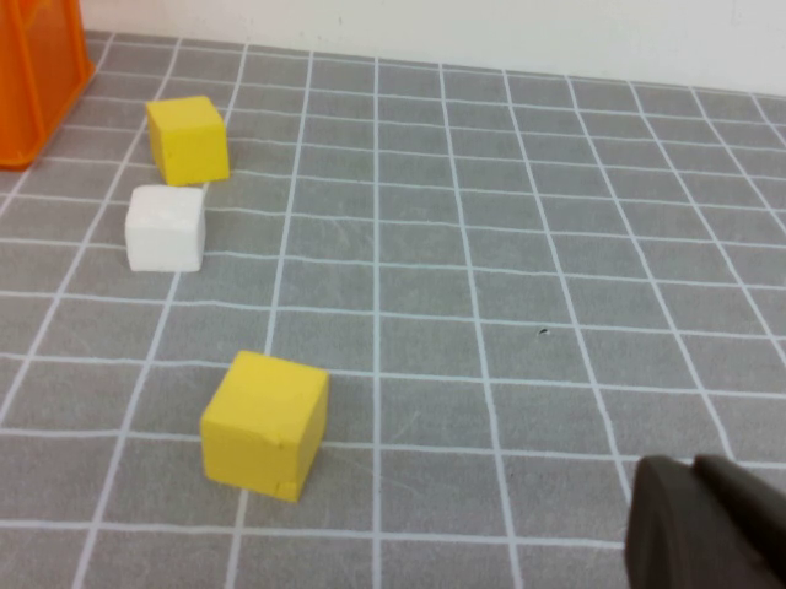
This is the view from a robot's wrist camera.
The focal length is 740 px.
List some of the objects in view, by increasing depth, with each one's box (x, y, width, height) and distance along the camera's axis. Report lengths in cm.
- yellow cube: [200, 351, 129, 151], 24.8 cm
- white cube: [125, 185, 80, 87], 34.4 cm
- yellow cube: [146, 96, 84, 91], 40.0 cm
- orange plastic bin: [0, 0, 93, 169], 41.0 cm

